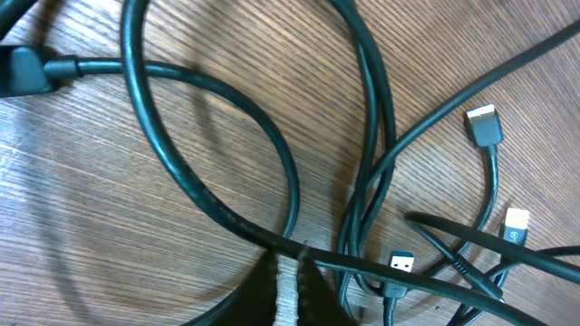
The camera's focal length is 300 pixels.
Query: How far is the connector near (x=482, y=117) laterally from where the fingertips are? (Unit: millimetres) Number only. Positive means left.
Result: -105
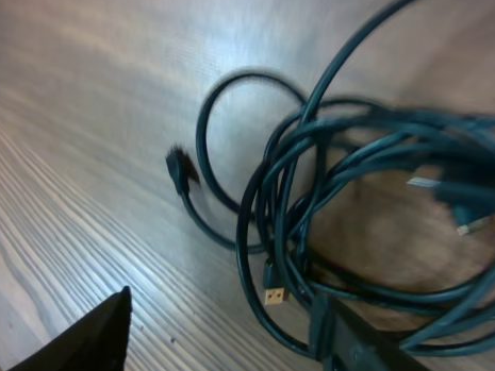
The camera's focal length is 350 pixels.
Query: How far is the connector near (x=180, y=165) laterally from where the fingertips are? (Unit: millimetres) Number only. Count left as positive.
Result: 35
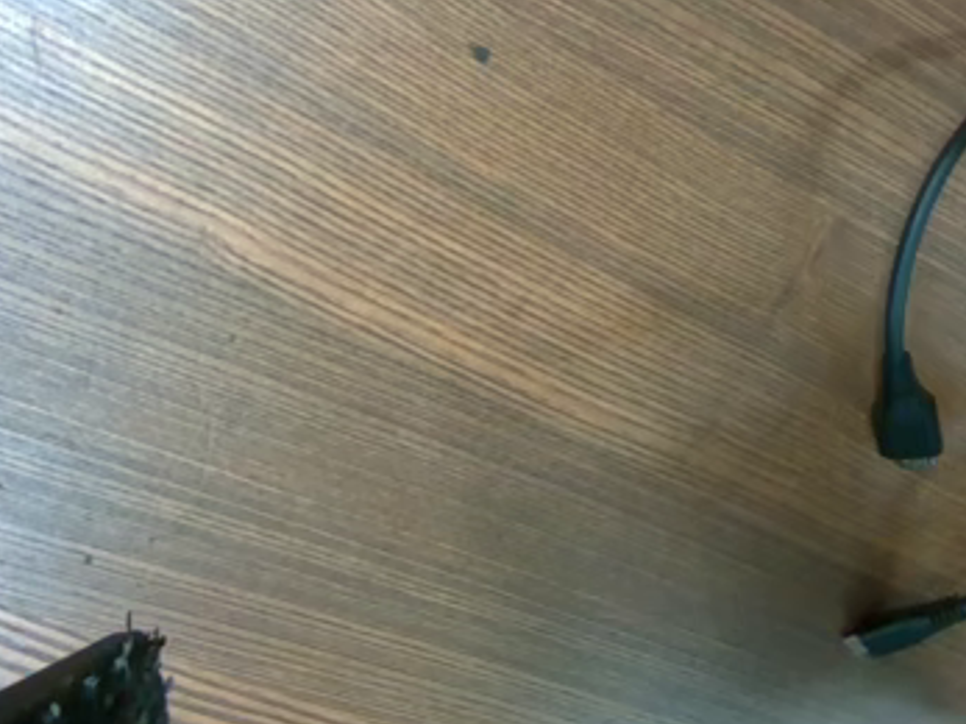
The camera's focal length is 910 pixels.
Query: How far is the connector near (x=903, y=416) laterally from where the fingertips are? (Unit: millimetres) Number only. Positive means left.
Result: -103
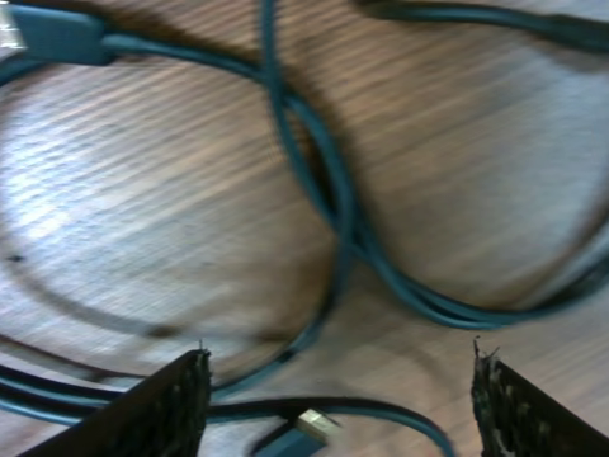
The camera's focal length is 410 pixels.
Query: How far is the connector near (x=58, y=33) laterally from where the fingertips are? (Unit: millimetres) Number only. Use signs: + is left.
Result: 74
